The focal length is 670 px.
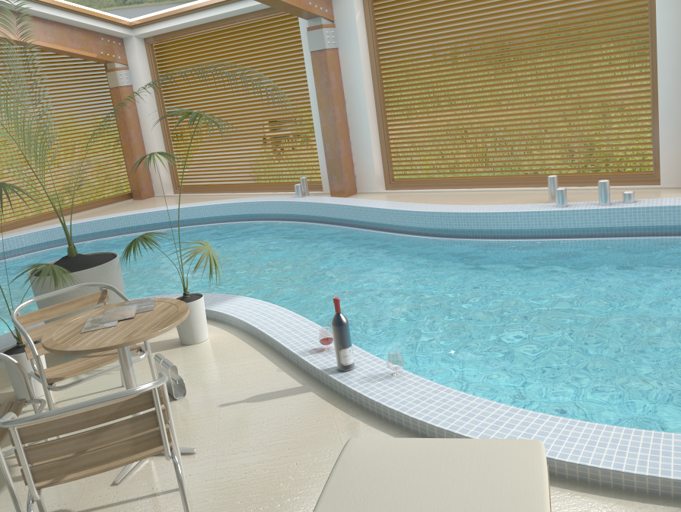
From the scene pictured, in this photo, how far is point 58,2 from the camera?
440 inches

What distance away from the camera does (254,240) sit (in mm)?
9405

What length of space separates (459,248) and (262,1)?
433 cm

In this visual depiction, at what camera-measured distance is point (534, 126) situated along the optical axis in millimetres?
16475

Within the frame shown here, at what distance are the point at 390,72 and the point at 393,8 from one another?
91 centimetres

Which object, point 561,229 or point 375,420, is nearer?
point 375,420

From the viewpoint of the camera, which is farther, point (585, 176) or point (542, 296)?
point (585, 176)

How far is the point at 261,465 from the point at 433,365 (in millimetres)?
1770

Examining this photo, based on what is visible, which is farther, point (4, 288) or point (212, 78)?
point (212, 78)

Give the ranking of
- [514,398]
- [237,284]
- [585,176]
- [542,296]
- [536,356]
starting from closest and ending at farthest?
[514,398]
[536,356]
[542,296]
[237,284]
[585,176]

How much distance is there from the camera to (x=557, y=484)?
2777mm

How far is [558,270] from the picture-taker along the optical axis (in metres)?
6.29

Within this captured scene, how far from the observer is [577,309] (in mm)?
5280

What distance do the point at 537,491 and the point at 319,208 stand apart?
7840mm

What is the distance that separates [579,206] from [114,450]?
5.89m

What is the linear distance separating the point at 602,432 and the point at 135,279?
20.9 feet

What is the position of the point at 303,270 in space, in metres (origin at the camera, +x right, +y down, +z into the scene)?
(-0.41, 0.16, 7.49)

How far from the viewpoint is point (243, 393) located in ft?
13.2

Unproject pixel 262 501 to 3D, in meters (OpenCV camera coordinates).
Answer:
(-0.34, 1.06, 2.94)

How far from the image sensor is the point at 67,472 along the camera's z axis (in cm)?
254

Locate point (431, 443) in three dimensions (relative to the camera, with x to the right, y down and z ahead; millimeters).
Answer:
(322, 661, 2392)

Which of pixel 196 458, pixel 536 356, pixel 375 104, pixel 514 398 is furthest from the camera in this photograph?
pixel 375 104

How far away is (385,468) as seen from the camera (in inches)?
89.4
